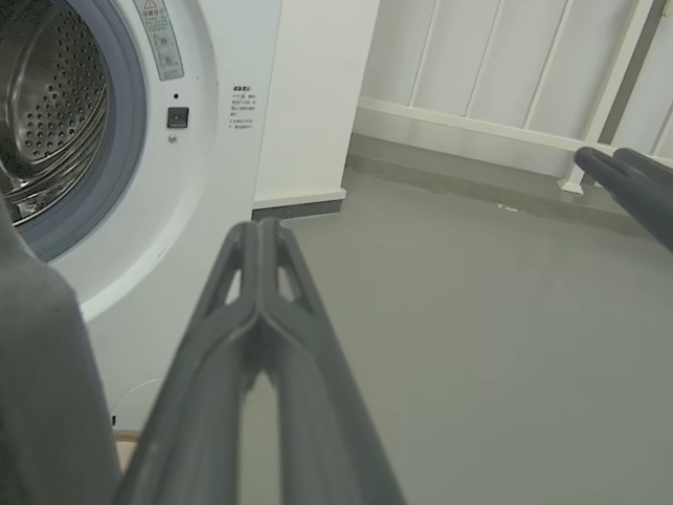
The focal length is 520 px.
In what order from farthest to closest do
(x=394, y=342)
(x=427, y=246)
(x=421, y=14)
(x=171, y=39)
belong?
(x=421, y=14), (x=427, y=246), (x=394, y=342), (x=171, y=39)

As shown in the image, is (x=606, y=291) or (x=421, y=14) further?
(x=421, y=14)

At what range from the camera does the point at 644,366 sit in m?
1.171

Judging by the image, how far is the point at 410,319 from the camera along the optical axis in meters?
1.144

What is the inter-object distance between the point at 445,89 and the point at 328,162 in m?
0.680

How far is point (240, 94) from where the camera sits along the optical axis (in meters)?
0.513

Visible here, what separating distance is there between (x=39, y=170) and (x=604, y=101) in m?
1.713

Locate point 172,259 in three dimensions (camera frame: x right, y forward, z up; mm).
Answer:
(-186, 567, -8)

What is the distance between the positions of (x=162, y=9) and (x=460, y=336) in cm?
89.3

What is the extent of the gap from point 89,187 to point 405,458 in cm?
60.9

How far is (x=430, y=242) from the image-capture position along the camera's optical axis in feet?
4.840

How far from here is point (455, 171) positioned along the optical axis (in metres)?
2.002

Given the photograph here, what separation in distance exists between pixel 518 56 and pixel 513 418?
129.0 centimetres

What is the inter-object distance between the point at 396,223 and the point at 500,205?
489mm

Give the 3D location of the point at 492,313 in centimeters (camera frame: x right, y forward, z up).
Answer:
(34.4, 122.5, -13.5)

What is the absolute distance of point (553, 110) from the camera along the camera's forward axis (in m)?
1.833

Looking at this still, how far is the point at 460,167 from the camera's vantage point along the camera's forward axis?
78.55 inches

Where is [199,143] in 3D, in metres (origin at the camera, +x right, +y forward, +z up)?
(-0.147, 0.531, 0.117)

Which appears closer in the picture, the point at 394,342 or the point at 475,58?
the point at 394,342

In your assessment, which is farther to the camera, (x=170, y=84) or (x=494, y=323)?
(x=494, y=323)

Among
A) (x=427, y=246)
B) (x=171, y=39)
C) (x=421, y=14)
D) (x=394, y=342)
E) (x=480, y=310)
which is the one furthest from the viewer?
(x=421, y=14)

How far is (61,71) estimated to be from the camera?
2.414 ft

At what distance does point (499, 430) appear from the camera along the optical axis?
36.30 inches
